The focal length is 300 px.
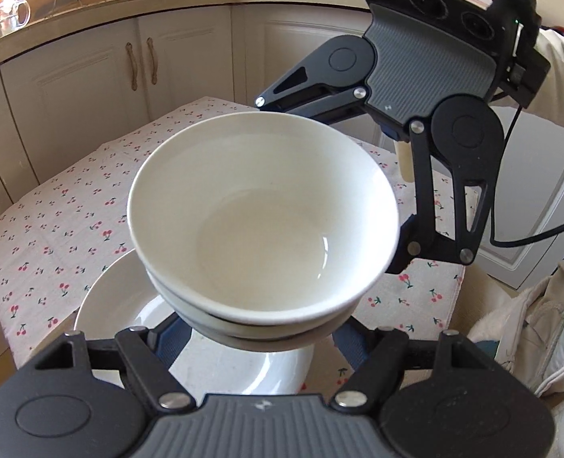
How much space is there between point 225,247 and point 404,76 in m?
0.137

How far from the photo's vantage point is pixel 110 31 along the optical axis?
1.758 ft

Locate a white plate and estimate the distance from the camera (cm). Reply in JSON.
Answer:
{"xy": [113, 301], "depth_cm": 22.5}

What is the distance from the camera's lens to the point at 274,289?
5.45 inches

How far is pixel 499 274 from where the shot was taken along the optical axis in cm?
82.5

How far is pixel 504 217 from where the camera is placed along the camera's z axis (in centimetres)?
71.9

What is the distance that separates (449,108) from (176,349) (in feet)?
0.574

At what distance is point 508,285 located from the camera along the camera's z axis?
2.689ft

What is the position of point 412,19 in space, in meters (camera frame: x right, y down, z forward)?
(0.072, -0.114, 0.121)

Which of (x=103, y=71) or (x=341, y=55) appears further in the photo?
(x=103, y=71)

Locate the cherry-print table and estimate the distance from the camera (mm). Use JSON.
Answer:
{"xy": [66, 220], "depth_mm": 328}

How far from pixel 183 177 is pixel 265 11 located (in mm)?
921

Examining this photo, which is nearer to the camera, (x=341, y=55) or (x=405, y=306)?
(x=341, y=55)

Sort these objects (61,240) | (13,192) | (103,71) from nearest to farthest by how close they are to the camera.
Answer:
1. (61,240)
2. (13,192)
3. (103,71)

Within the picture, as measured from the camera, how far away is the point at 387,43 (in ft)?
0.479

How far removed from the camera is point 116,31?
0.550 metres

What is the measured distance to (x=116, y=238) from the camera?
0.312 meters

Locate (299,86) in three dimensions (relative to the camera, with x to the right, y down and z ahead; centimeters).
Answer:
(1.2, -9.2, 17.8)

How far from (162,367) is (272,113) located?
12.7 centimetres
